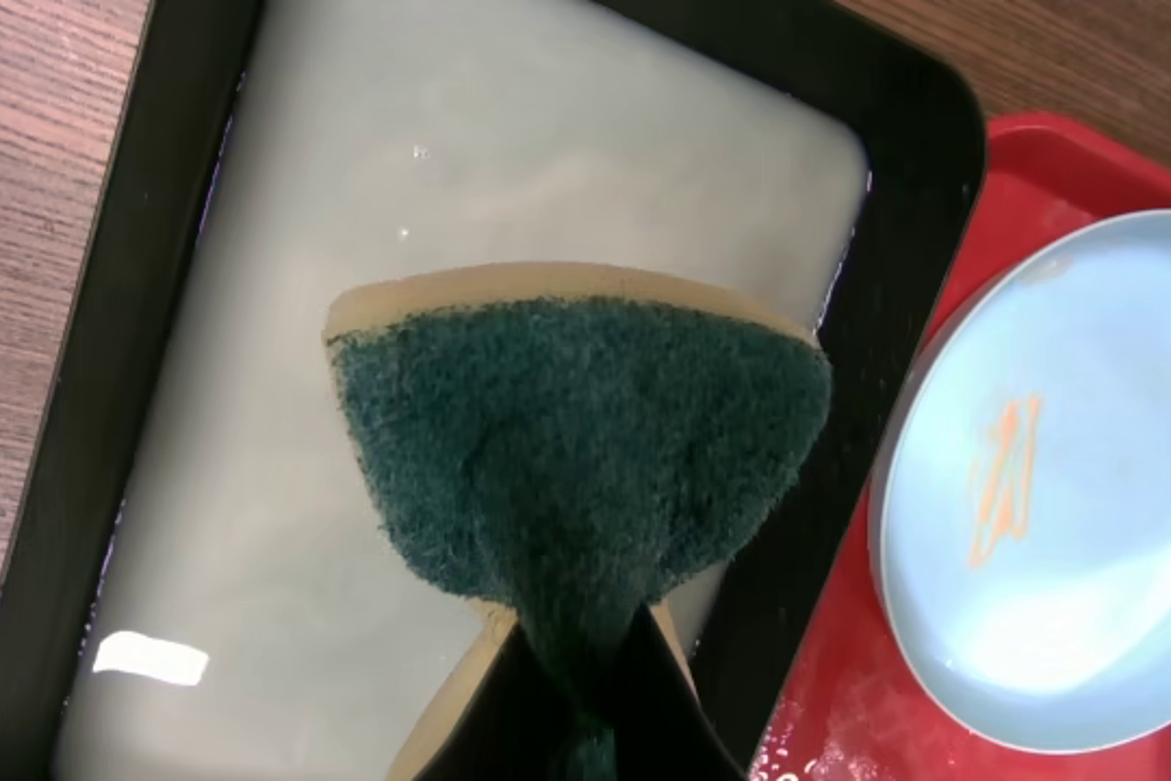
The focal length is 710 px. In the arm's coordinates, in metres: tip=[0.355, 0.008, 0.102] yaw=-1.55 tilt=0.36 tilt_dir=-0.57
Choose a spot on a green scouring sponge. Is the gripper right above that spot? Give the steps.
Green scouring sponge: at (584, 402)
Where the gripper would land: (504, 448)
Gap right in the image ≈ -0.004 m
Gap up in the image ≈ 0.036 m
Image right, in the arm's axes = (cos(yaw), sin(yaw)) = (cos(-1.55), sin(-1.55)) = (0.021, -1.000)
Image up, in the arm's axes = (-sin(yaw), cos(yaw)) = (1.000, 0.021)
Move = gap right · image right + gap up · image up = -0.004 · (0.021, -1.000) + 0.036 · (1.000, 0.021) = (0.036, 0.005) m
New position = tip + move = (0.355, 0.008) + (0.036, 0.005) = (0.391, 0.013) m
Distance to move = √(0.036² + 0.005²) = 0.036 m
Lined up (within 0.02 m)? 0.036 ≥ 0.02, so no
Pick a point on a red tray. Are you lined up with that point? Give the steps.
Red tray: at (859, 727)
Where the gripper would land: (504, 448)
Gap right in the image ≈ 0.126 m
Gap up in the image ≈ -0.108 m
Image right, in the arm's axes = (cos(yaw), sin(yaw)) = (cos(-1.55), sin(-1.55)) = (0.021, -1.000)
Image up, in the arm's axes = (-sin(yaw), cos(yaw)) = (1.000, 0.021)
Move = gap right · image right + gap up · image up = 0.126 · (0.021, -1.000) + (-0.108) · (1.000, 0.021) = (-0.105, -0.128) m
New position = tip + move = (0.355, 0.008) + (-0.105, -0.128) = (0.250, -0.120) m
Distance to move = √((-0.105)² + (-0.128)²) = 0.166 m
Lined up (within 0.02 m)? 0.166 ≥ 0.02, so no
